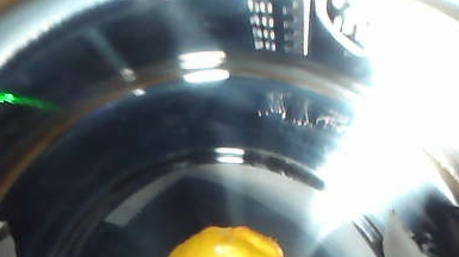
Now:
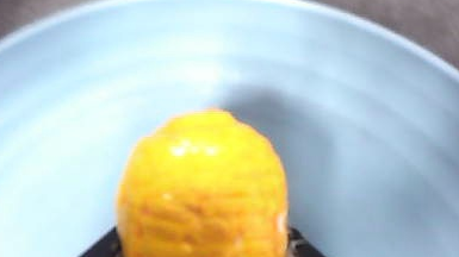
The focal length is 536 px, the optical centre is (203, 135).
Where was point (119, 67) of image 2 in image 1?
out of view
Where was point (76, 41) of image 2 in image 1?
out of view
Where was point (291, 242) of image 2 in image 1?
on the gripper
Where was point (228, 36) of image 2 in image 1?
out of view
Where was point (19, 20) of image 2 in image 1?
out of view
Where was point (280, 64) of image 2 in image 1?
out of view
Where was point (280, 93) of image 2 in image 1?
out of view
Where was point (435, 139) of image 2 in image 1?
out of view
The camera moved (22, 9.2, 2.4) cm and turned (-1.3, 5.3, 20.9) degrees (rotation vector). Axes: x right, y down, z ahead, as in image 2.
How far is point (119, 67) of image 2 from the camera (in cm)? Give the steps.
Match in image 1: out of view, so can't triangulate
Depth ≈ 15.1 cm
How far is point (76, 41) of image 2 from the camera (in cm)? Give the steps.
Match in image 1: out of view, so can't triangulate
Depth ≈ 14.7 cm
